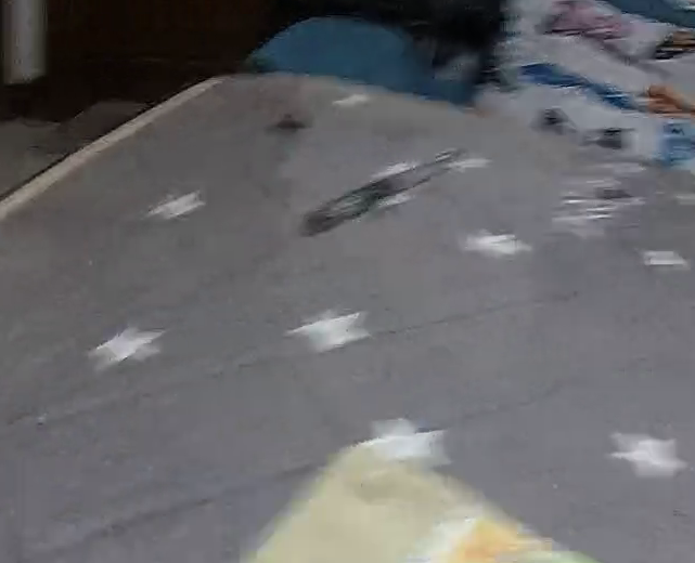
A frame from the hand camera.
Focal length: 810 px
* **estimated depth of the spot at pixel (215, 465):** 9 inches.
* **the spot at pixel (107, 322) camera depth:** 12 inches.
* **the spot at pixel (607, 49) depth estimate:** 70 inches.
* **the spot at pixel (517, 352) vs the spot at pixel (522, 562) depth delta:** 4 inches.
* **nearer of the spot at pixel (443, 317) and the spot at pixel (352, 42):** The spot at pixel (443, 317).
